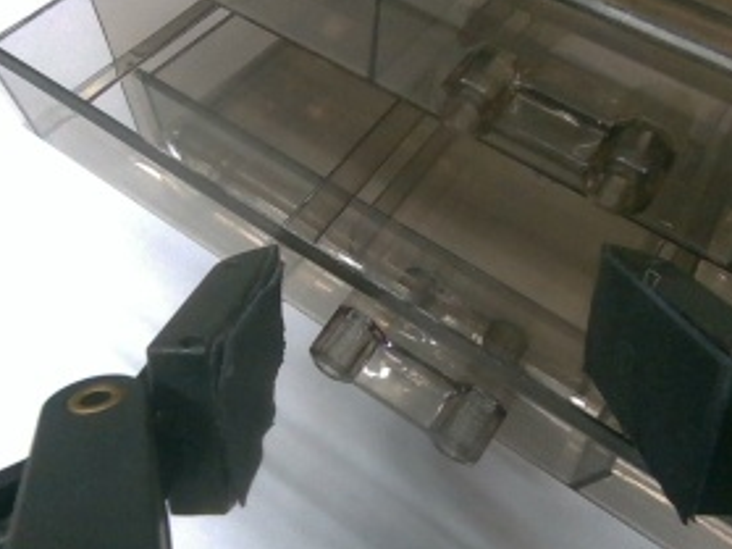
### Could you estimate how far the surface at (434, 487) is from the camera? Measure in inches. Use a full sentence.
The surface at (434, 487) sits 5.5 in from the camera.

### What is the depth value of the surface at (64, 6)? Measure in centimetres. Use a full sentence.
In this image, the depth of the surface at (64, 6) is roughly 12.2 cm.

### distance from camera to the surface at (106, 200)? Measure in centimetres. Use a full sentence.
The camera is separated from the surface at (106, 200) by 17.6 cm.

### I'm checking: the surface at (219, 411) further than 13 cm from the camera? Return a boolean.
false

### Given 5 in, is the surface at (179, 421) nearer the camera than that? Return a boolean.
true

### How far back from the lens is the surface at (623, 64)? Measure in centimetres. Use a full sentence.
The surface at (623, 64) lies at roughly 7.6 cm from the camera.

